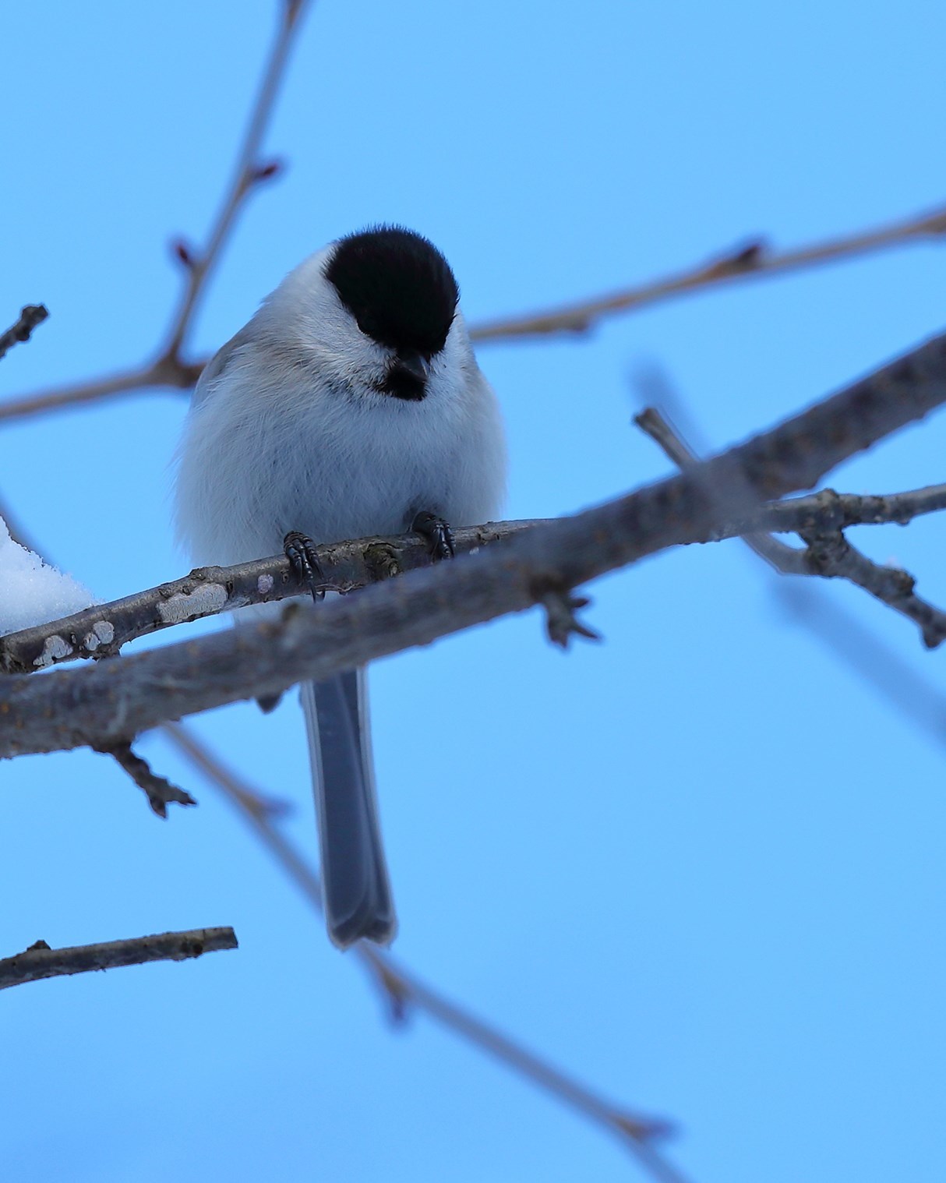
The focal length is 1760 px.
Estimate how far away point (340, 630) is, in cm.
16.9
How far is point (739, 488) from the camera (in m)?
0.160
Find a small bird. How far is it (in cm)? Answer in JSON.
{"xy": [340, 468], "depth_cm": 26.7}
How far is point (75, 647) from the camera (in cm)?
20.5
